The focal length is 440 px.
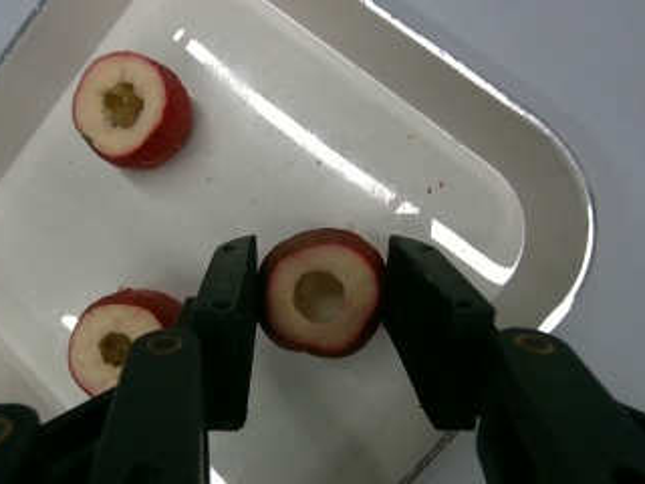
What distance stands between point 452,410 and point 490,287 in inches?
1.93

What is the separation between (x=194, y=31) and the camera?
0.409 ft

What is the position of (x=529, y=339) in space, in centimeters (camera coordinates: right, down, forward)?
(2.9, 1.4, 6.5)

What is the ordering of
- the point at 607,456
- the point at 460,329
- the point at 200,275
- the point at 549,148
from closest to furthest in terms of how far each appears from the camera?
the point at 607,456, the point at 460,329, the point at 549,148, the point at 200,275

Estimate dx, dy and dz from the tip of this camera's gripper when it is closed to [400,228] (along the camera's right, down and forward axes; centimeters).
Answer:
(2.1, -1.2, 0.3)

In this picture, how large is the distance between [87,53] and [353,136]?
86 millimetres

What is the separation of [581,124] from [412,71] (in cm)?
4.5

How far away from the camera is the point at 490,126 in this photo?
10.5 centimetres

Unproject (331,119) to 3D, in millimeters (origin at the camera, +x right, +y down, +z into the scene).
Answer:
(2, -33, 119)

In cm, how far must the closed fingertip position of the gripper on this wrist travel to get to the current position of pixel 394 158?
3.6

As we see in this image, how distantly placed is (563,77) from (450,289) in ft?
0.25

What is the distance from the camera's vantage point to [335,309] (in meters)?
0.09

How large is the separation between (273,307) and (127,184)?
69 mm

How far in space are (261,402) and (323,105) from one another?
3.23 inches

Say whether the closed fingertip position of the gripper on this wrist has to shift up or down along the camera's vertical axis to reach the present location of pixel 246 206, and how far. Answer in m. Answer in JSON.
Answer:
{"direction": "up", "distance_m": 0.018}

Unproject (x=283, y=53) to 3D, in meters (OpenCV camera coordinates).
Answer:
(-0.011, -0.052, 0.121)

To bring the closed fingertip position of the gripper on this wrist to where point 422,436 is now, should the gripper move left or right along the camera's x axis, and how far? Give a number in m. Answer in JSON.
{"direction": "right", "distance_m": 0.023}

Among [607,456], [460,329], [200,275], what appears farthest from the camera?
[200,275]

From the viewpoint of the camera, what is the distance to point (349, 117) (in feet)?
0.39

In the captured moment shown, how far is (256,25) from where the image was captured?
0.12 m

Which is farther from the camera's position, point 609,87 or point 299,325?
point 609,87

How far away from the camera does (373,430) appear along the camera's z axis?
0.372 ft

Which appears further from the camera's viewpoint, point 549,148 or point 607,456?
point 549,148

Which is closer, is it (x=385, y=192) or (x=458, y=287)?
(x=458, y=287)

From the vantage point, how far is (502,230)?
0.11m

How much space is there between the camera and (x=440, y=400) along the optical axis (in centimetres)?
6.9

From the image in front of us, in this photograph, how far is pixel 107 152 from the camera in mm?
106
